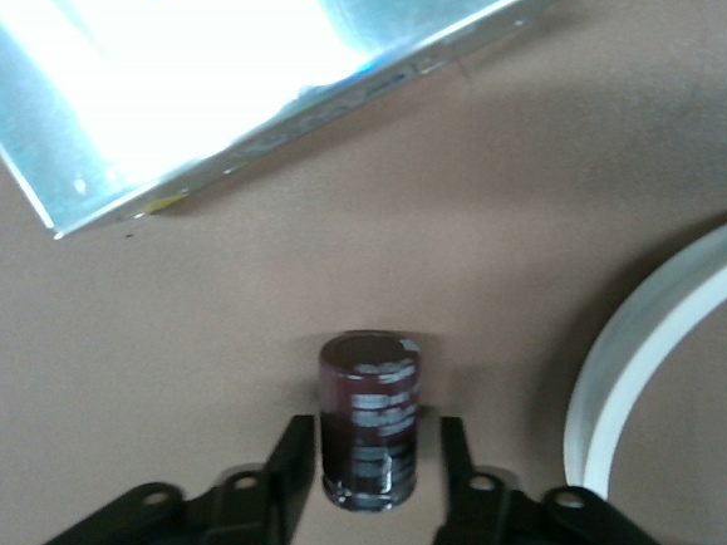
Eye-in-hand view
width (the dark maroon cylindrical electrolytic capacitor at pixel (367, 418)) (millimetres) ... 28
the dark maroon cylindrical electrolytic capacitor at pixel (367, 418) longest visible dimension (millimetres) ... 52
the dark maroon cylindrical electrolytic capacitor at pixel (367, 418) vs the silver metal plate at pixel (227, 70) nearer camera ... silver metal plate
